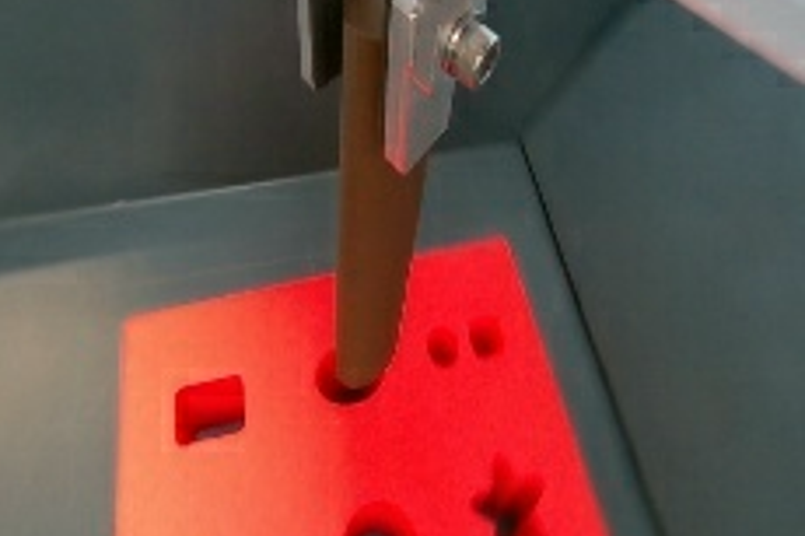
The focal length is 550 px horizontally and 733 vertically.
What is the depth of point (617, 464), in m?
0.323
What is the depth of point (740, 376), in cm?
29.1
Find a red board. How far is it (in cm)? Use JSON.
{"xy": [246, 492], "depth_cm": 26.4}
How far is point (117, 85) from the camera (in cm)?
35.9
